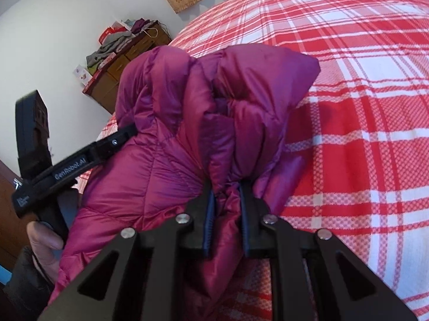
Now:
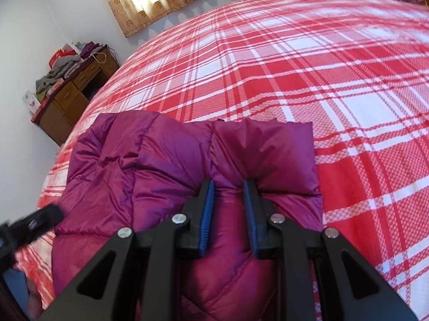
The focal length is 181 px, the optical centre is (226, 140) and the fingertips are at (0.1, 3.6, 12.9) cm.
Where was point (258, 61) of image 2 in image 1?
[293, 30]
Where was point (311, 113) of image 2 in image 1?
[327, 68]
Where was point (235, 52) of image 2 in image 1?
[274, 23]
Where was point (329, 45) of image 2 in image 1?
[357, 17]
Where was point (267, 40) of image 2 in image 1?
[303, 13]
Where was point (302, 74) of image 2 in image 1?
[327, 40]
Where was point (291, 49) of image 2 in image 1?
[322, 20]
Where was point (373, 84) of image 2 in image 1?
[390, 49]
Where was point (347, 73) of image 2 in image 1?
[367, 40]
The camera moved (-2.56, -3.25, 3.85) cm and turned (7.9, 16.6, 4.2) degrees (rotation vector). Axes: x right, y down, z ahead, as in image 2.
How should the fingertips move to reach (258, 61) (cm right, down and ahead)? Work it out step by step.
Match in image 1: (293, 30)
Lens distortion: too large to triangulate
Depth by eye ≈ 23.4 cm
Right of the camera ≈ 4.5 cm
Down from the camera ≈ -11.0 cm
From the fingertips = (right, down, depth) - fingertips = (4.5, -11.0, 23.4) - (0.1, 3.6, 12.9) = (4.4, -14.6, 10.5) cm
Is that point where the fingertips would close? no
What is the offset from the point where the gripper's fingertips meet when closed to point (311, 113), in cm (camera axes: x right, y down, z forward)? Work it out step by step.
Match in image 1: (327, 68)
Lens distortion: too large to triangulate
Depth by eye ≈ 14.3 cm
Right of the camera ≈ 7.4 cm
Down from the camera ≈ -2.3 cm
From the fingertips = (right, down, depth) - fingertips = (7.4, -2.3, 14.3) - (0.1, 3.6, 12.9) = (7.3, -5.9, 1.4) cm
Is that point where the fingertips would close? no
